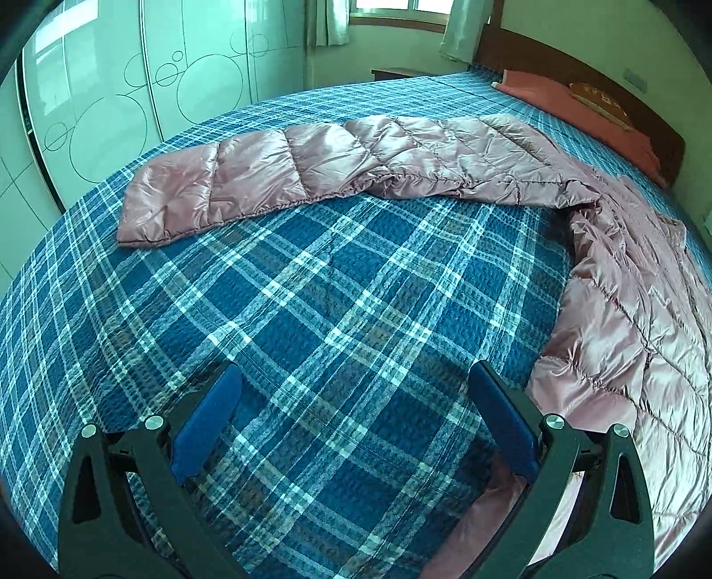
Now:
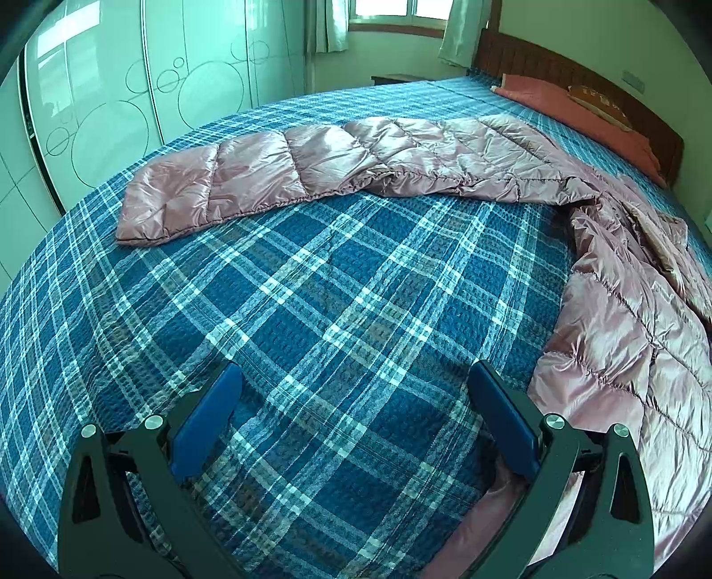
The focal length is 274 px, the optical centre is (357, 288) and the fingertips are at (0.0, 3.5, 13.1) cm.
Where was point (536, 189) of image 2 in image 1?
[536, 192]
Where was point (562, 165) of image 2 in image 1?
[563, 168]
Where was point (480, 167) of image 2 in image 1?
[481, 168]
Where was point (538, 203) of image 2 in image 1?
[538, 205]
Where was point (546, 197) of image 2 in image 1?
[545, 200]
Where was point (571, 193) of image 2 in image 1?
[571, 196]
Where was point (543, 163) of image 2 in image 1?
[544, 165]
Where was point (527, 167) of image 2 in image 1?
[528, 169]
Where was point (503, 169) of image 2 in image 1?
[503, 171]
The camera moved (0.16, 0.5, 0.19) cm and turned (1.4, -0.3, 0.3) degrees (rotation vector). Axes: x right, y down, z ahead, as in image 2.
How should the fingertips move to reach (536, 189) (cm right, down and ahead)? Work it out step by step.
In image 1: (536, 192)
Lens distortion: too large to triangulate
Depth ≈ 17.1 cm
Right of the camera ≈ 14.1 cm
Down from the camera ≈ -7.8 cm
Offset = (right, down, depth) - fingertips = (14.1, -7.8, 17.1) - (0.0, 3.5, 13.1) = (14.1, -11.3, 4.0) cm
Is that point where the fingertips would close? no
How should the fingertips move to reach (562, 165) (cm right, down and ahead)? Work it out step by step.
In image 1: (563, 168)
Lens distortion: too large to triangulate
Depth ≈ 18.4 cm
Right of the camera ≈ 19.3 cm
Down from the camera ≈ -11.6 cm
Offset = (right, down, depth) - fingertips = (19.3, -11.6, 18.4) - (0.0, 3.5, 13.1) = (19.3, -15.1, 5.3) cm
Is that point where the fingertips would close? no
